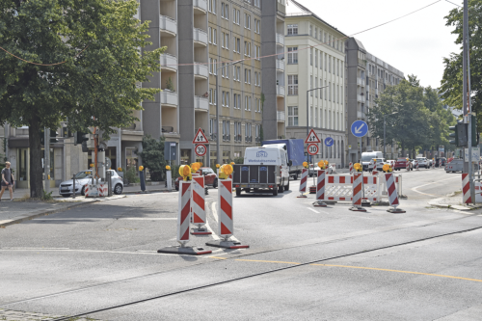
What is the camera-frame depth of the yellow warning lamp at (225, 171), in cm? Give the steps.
Edges: (225, 163), (225, 179)
Physical span across the view ≈ 28.7 cm
Apparent span = 179 − 163 = 16 px
Focal length ≈ 670 px
Depth = focal length × physical span / apparent span = 670 × 28.7 / 16 = 1201.8 cm
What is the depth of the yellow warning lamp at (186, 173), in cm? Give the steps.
Edges: (185, 164), (185, 180)
Physical span across the view ≈ 29.2 cm
Apparent span = 180 − 164 = 16 px
Depth = focal length × physical span / apparent span = 670 × 29.2 / 16 = 1222.8 cm
